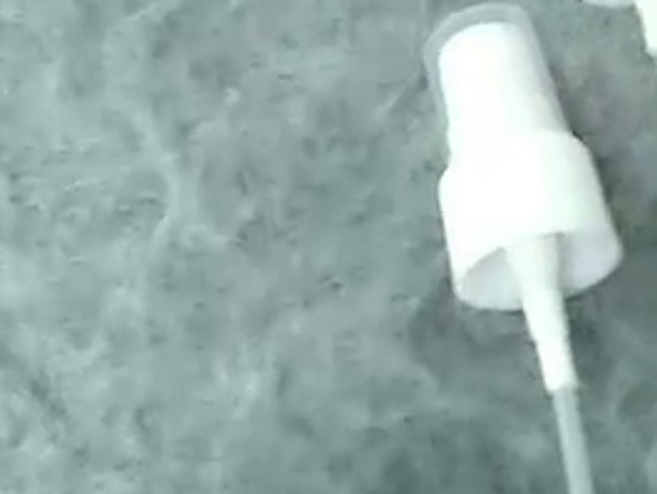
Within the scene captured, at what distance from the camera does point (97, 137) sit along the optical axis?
175 millimetres

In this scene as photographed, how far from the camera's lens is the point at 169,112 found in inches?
6.84

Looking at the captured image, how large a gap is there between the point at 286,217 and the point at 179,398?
30 millimetres

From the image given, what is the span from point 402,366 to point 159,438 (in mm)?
36

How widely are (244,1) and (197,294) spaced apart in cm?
4.8

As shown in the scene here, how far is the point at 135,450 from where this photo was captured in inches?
6.12

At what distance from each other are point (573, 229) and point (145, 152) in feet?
0.229

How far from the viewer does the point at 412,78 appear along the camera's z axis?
167mm

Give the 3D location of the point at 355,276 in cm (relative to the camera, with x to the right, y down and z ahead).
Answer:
(0.4, 0.4, 15.7)

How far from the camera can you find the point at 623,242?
15.2 cm

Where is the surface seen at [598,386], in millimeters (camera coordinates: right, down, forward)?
(35, 18, 145)

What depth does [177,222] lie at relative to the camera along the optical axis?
16.7cm

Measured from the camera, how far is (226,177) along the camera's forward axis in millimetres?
168

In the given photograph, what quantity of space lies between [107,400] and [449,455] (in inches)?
1.98

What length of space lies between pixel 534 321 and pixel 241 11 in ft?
0.233

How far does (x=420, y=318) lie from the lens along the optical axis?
153 mm

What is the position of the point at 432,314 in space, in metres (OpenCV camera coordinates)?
(0.014, 0.009, 0.153)

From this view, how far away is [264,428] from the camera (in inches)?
5.98
